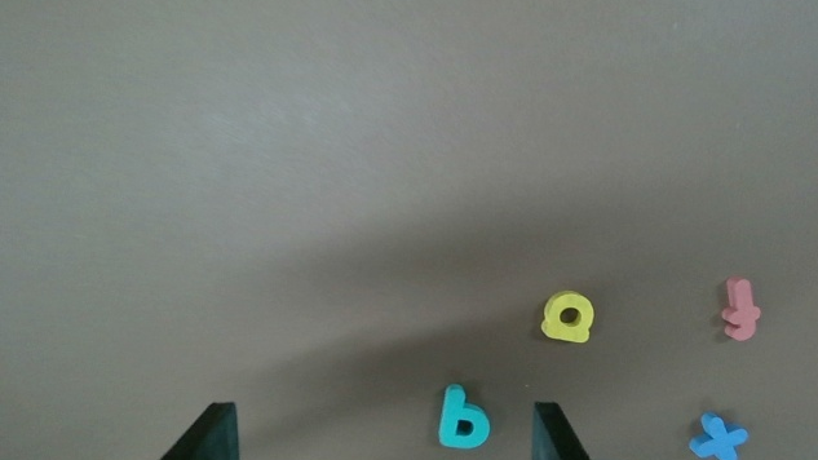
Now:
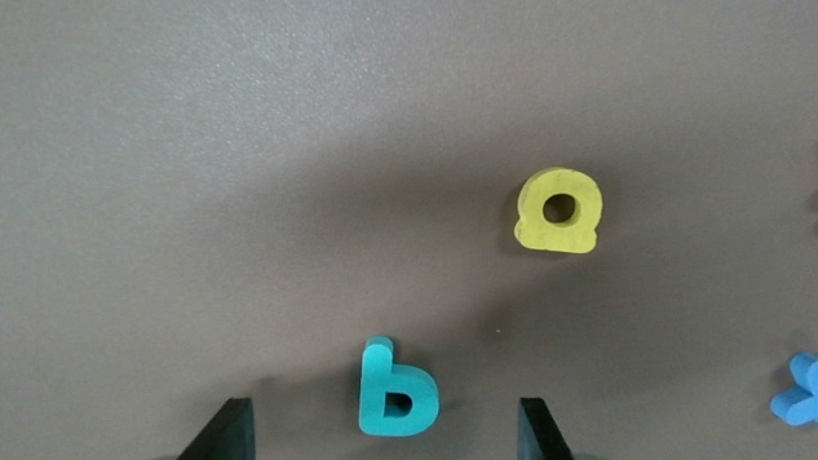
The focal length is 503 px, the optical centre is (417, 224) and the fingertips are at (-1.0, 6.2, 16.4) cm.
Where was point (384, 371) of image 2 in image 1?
[458, 406]
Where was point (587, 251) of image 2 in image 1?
[583, 341]
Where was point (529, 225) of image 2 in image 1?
[551, 324]
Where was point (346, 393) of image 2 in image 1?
[432, 418]
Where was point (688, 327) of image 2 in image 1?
[641, 392]
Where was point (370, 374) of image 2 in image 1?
[449, 407]
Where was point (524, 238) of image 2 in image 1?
[547, 331]
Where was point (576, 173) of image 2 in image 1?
[580, 296]
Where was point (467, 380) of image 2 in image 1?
[507, 416]
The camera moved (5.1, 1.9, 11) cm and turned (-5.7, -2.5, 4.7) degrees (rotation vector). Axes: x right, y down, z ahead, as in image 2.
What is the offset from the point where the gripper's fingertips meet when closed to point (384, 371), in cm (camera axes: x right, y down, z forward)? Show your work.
Match in image 1: (458, 406)
Lens distortion: small
Corrected for the turn = (458, 406) rotated by (5.7, 2.5, -4.7) degrees = (491, 347)
Parallax in x = 491 − 384 = 107 px
Pixels from centre = 491 − 417 = 74 px
Depth = (focal length × move right − pixels from centre × move ahead) / parallax = (503 × 5.1 − 74 × 11) / 107 = (2565.3 − 814) / 107 = 1751.3 / 107 = 16.4 cm
Right of the camera = (x − centre x) × depth / focal length = (384 − 417) × 16.4 / 503 = -1.1 cm
Down from the camera = (y − centre y) × depth / focal length = (371 − 224) × 16.4 / 503 = 4.8 cm
Offset = (right, down, depth) − fingertips = (-1.1, 4.8, 16.4) − (-1.0, 6.2, 16.4) = (-0.1, -1.4, 0.0) cm
Between the fingers? maybe
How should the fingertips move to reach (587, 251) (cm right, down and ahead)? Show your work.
Match in image 1: (583, 341)
Lens distortion: small, but the point shifts too little to triangulate reliably
Depth by eye ≈ 15.4 cm
Right of the camera = (x − centre x) × depth / focal length = (587 − 417) × 15.4 / 503 = 5.2 cm
Down from the camera = (y − centre y) × depth / focal length = (251 − 224) × 15.4 / 503 = 0.8 cm
Offset = (right, down, depth) − fingertips = (5.2, 0.8, 15.4) − (-1.0, 6.2, 16.4) = (6.2, -5.4, -1.0) cm
Between the fingers? no
